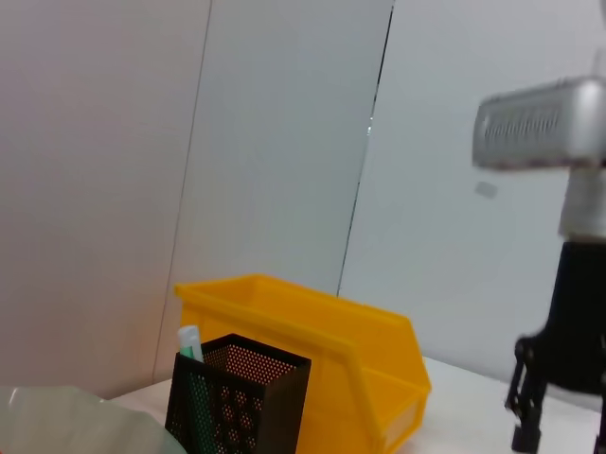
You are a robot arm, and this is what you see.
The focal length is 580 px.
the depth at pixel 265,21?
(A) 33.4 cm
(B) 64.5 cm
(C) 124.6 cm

B

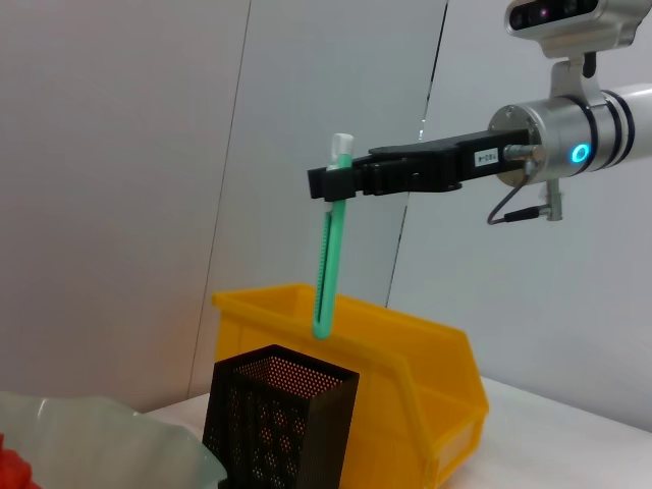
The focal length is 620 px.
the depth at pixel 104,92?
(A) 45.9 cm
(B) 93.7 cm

A

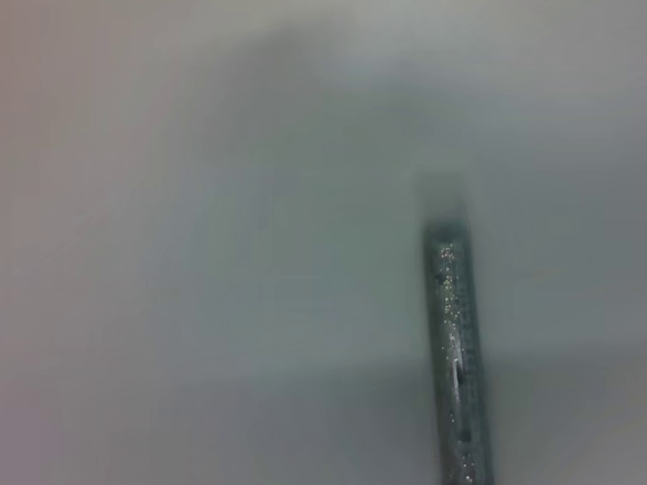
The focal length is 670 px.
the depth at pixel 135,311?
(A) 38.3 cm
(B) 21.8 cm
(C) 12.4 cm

B

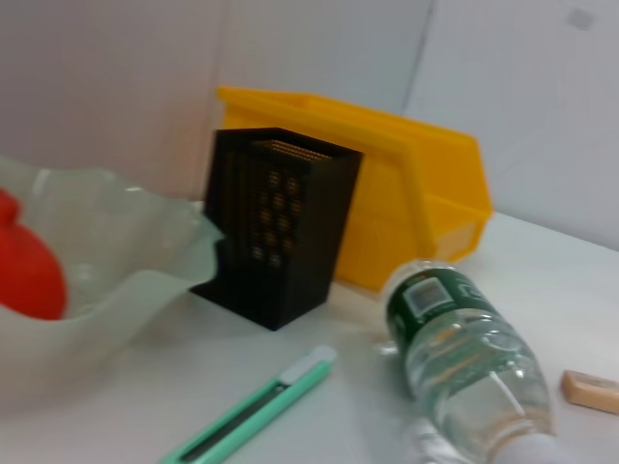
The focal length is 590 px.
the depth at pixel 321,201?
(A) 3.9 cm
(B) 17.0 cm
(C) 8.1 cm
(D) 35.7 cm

D

